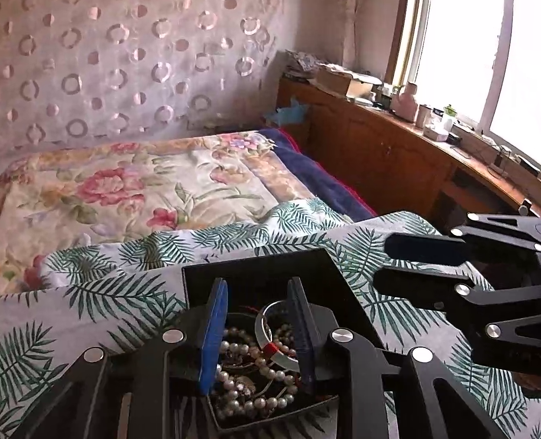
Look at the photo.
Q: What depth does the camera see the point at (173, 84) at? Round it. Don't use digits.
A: one hundred sixty-one centimetres
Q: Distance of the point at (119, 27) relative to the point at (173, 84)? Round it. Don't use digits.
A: fifty-nine centimetres
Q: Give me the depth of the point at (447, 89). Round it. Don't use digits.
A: one hundred thirty-seven centimetres
